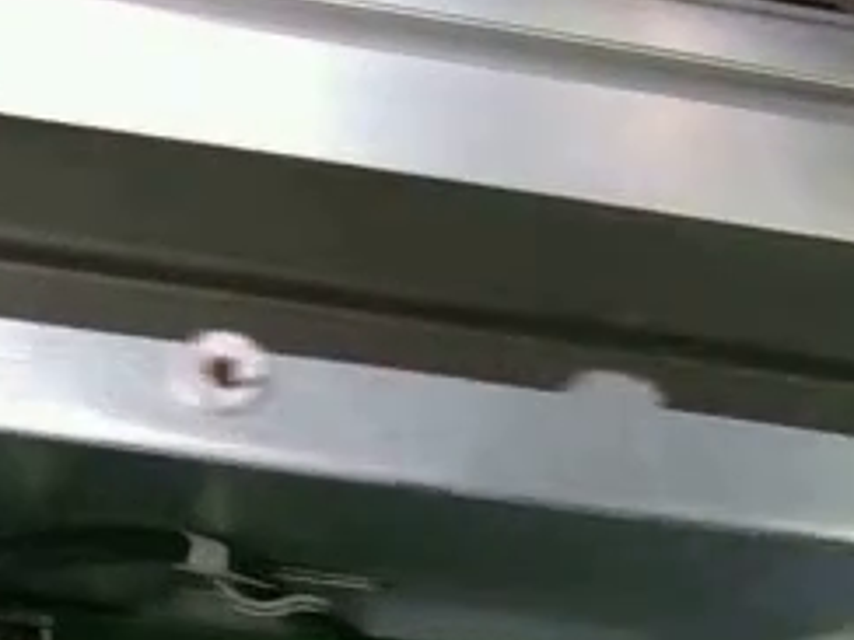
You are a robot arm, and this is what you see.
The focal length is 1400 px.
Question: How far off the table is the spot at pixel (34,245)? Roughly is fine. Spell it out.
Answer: One hundred sixty-six millimetres

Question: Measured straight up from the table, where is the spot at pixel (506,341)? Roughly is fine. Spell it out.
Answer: One hundred sixty-six millimetres

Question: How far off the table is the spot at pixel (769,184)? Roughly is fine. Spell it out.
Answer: Zero millimetres

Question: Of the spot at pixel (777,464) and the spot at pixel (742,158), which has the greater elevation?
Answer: The spot at pixel (777,464)

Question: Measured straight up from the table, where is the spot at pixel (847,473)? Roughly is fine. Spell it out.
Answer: One hundred sixty-six millimetres

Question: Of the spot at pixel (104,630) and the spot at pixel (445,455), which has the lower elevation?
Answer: The spot at pixel (104,630)

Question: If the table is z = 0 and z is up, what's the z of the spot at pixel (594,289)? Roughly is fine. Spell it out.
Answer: One hundred sixty-seven millimetres

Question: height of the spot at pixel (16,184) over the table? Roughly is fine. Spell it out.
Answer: One hundred sixty-six millimetres

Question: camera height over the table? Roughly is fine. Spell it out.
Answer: Two hundred forty-three millimetres

